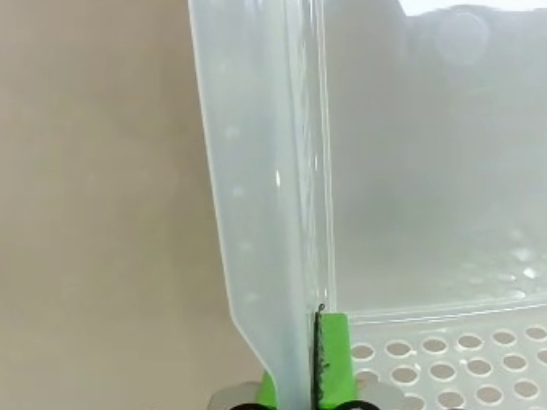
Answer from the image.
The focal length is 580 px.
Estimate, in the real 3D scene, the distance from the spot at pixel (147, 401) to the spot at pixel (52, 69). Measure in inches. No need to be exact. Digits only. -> 6
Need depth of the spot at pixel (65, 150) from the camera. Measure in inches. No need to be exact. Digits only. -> 7
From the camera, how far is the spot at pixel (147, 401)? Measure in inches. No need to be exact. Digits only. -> 9
